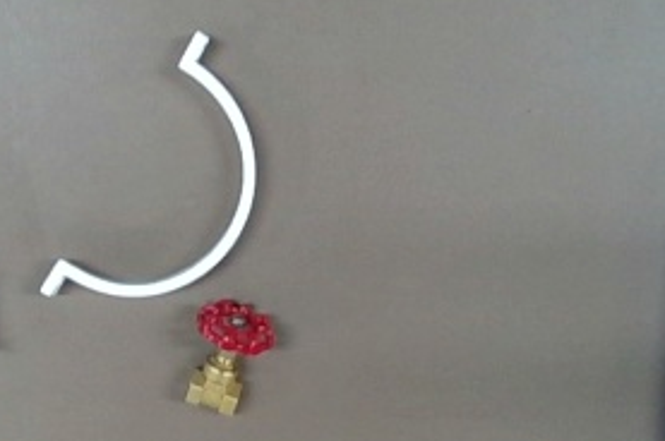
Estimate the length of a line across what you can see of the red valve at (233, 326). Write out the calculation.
Physical span ≈ 5.0 cm
Opposite edges: (197, 319), (272, 334)
Apparent span = √((272 − 197)² + (334 − 319)²) = 76 px
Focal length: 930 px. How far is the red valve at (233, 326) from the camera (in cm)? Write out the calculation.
Distance from the camera = focal length × physical span / apparent span = 930 × 5.0 / 76 = 61.2 cm
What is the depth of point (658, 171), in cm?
61.1
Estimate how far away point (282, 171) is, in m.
0.619
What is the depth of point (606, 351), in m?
0.631
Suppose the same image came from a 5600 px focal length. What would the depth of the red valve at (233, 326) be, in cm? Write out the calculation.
Distance from the camera = focal length × physical span / apparent span = 5600 × 5.0 / 76 = 368.4 cm
